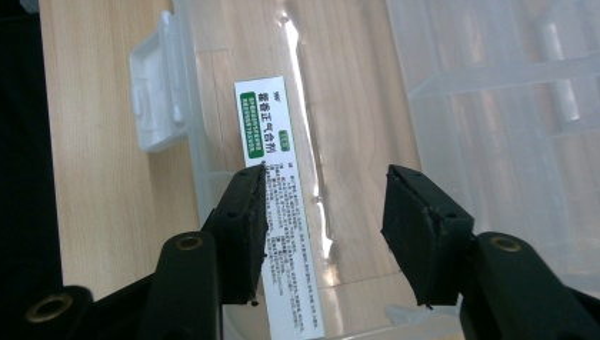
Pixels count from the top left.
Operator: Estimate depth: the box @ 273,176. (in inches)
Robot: around 6.4 inches
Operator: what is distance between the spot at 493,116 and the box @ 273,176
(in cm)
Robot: around 23.9 centimetres
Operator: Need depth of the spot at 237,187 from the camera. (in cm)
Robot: around 8.9 centimetres
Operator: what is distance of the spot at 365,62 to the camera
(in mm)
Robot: around 281 millimetres
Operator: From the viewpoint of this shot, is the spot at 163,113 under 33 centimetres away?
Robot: yes
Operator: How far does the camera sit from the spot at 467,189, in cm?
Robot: around 27.7 centimetres
